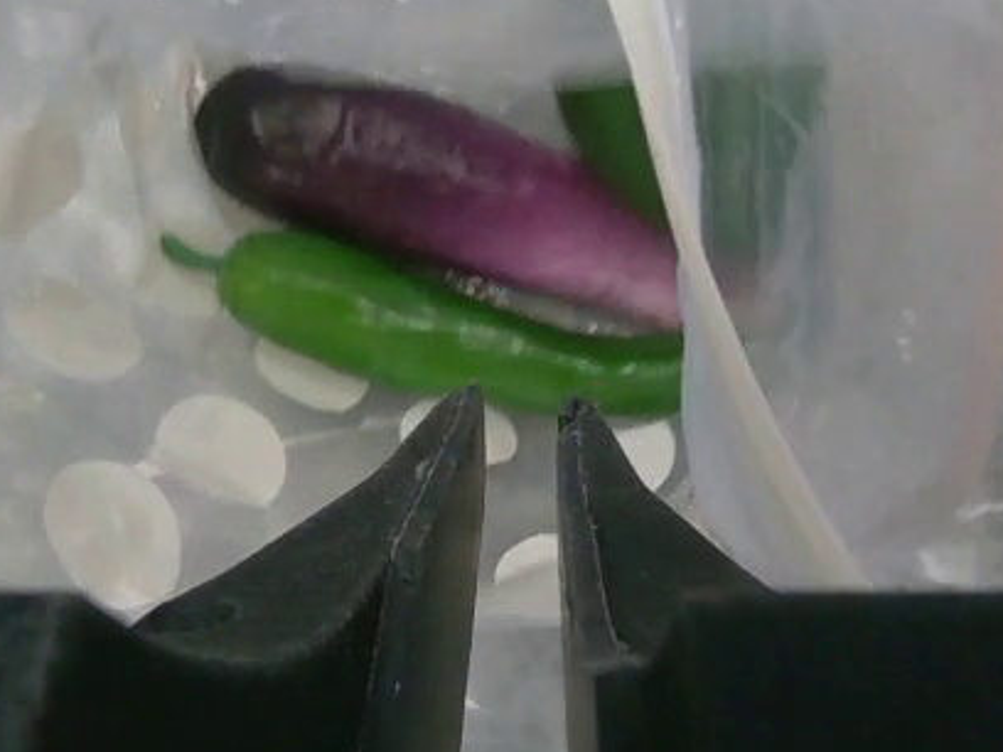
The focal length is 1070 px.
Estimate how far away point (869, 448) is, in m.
0.292
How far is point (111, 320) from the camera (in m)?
0.294
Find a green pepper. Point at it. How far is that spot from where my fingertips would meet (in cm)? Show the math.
Where the fingertips would meet: pixel (516, 416), depth ≈ 14.9 cm
Green pepper: pixel (431, 332), depth ≈ 26.5 cm
Ahead = object depth - fingertip depth = 26.5 - 14.9 = 11.6 cm
Right of the fingertips ≈ -2.6 cm
Down from the fingertips ≈ -0.6 cm
Straight-line distance = sqrt(ahead^2 + right^2 + down^2) = sqrt(11.6^2 + (-2.6)^2 + (-0.6)^2) = 11.9 cm
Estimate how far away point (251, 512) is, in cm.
29.0
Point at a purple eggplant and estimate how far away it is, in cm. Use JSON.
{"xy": [446, 190], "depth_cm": 26.1}
